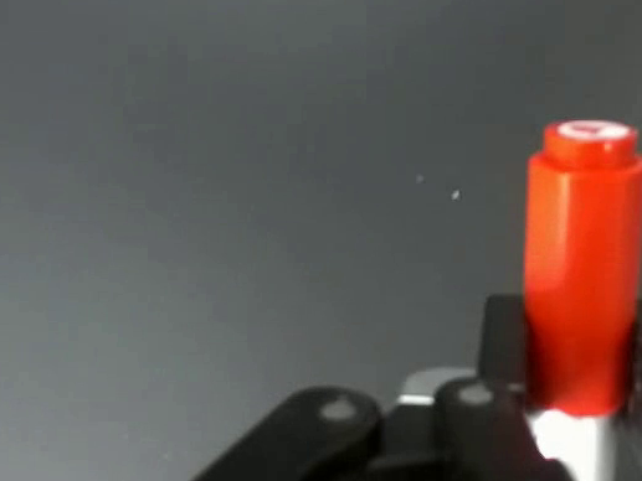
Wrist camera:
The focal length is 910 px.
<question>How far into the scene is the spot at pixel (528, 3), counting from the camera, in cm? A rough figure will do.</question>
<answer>30</answer>
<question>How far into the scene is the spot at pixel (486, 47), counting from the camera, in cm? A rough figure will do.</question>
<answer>30</answer>
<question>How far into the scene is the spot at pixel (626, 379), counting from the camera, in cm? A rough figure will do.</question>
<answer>16</answer>
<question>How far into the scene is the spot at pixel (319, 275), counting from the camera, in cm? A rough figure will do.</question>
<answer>30</answer>
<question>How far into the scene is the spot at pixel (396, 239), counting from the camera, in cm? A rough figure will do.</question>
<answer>29</answer>
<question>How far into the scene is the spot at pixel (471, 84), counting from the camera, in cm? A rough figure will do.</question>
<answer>30</answer>
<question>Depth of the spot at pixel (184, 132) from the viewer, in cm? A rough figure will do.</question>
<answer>31</answer>
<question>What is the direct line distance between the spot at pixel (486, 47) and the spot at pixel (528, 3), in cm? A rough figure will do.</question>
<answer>2</answer>
